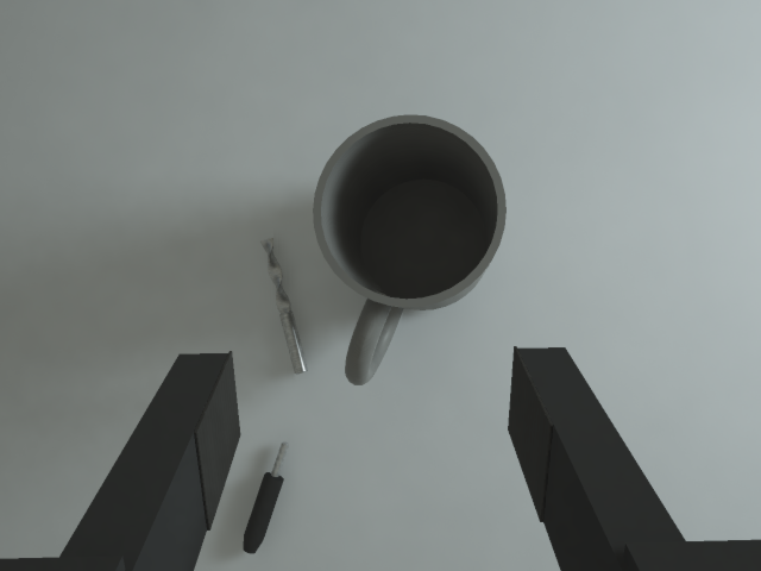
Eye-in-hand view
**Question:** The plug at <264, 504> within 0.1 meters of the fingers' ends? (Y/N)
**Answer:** N

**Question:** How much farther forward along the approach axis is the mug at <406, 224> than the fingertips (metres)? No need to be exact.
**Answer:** 0.19

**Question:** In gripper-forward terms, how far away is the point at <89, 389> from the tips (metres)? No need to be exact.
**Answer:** 0.18

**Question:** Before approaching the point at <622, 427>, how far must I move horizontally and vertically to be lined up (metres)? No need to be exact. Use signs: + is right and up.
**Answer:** (+0.12, -0.10)

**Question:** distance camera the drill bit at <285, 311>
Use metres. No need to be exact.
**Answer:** 0.33

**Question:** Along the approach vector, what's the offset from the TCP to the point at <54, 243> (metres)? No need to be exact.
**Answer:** 0.21

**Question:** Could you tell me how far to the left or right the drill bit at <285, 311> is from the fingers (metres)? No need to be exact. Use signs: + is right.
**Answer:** -0.04

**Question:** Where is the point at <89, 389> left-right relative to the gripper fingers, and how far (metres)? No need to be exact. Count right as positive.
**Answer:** -0.15

